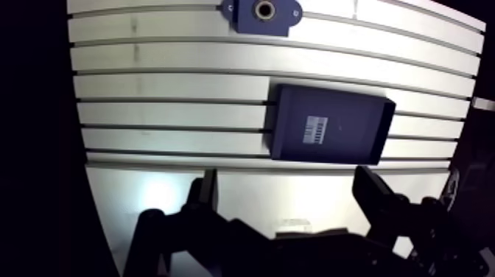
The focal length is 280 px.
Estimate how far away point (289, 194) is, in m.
0.531
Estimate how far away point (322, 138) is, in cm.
48.2
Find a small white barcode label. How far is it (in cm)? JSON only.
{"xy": [314, 134], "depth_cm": 47.8}
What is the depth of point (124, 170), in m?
0.493
